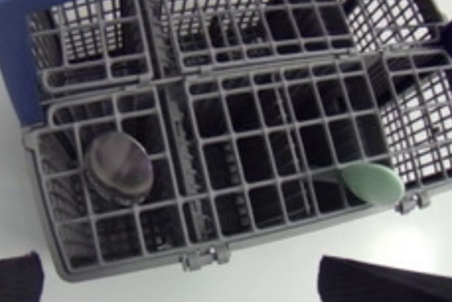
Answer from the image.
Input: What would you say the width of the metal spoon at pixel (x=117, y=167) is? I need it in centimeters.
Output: 2.3 cm.
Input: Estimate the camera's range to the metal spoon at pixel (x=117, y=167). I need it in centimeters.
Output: 16.2 cm.
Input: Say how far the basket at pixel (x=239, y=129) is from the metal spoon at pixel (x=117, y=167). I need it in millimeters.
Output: 64 mm.
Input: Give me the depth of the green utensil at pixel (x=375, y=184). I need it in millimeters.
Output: 162 mm.
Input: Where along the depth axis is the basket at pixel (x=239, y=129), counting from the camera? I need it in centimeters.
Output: 20.0 cm.
